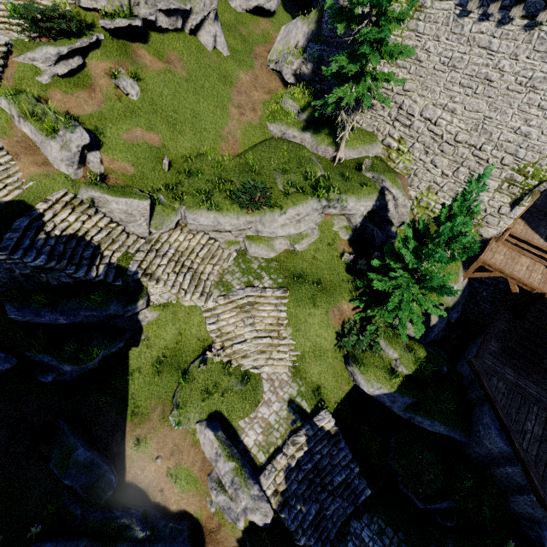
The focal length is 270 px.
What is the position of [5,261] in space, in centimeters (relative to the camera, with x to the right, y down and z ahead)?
(-967, -45, 987)

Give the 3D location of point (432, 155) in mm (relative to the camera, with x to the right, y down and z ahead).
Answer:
(8999, -6719, 15523)

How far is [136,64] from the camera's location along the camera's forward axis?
14477 mm

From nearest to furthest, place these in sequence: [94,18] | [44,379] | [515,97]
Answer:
[44,379] → [515,97] → [94,18]

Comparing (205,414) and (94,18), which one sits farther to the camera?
(94,18)

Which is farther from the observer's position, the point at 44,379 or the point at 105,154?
the point at 105,154

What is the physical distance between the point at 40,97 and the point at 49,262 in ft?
26.0

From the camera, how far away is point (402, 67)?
1480 cm

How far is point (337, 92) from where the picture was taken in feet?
41.9

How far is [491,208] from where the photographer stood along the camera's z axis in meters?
15.1

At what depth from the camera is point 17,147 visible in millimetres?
11602

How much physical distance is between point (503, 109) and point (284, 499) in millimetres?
19722

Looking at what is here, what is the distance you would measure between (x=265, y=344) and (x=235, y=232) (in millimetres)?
6187

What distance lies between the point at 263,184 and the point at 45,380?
12965mm

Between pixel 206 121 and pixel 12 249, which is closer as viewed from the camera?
pixel 12 249

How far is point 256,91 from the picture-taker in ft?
59.8

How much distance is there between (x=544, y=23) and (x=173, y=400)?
70.8 feet

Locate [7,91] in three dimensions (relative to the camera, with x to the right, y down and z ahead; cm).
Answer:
(-1105, -757, 1135)

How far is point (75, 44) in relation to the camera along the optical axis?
12.3m

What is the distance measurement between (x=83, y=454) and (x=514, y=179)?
76.9 feet

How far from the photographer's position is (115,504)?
35.8 feet

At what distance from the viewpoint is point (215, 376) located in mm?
12516

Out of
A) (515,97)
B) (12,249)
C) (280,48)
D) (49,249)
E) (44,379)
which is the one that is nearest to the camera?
(12,249)
